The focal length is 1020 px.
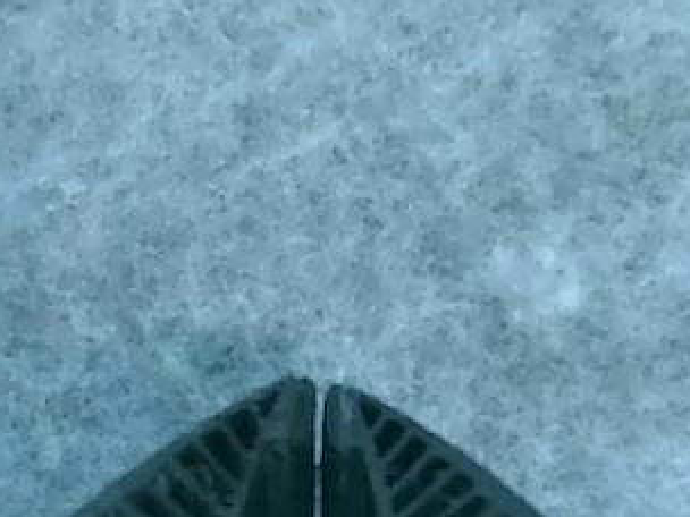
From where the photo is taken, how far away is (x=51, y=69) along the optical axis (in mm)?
154

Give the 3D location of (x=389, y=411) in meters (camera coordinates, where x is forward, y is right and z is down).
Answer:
(0.119, 0.005, 0.018)

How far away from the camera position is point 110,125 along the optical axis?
15.1cm

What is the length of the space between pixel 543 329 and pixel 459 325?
0.44 inches

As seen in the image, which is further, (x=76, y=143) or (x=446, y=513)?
(x=76, y=143)

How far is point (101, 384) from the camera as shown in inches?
5.72

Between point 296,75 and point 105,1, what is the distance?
1.27 inches

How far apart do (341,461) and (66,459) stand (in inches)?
1.96

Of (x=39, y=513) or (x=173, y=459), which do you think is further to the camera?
(x=39, y=513)

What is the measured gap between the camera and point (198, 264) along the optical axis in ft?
0.477

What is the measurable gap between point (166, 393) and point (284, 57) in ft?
0.166

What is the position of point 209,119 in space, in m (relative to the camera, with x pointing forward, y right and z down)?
(0.148, -0.020, -0.020)

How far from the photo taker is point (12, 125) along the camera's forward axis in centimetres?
15.3

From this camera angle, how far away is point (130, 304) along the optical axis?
0.480 ft

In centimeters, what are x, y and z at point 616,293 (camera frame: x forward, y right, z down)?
(13.7, 3.6, 0.5)

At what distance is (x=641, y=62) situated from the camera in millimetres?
139

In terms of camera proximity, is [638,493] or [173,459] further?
[638,493]

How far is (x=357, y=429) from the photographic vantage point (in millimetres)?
117

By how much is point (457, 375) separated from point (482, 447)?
10 millimetres

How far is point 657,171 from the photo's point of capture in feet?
0.450
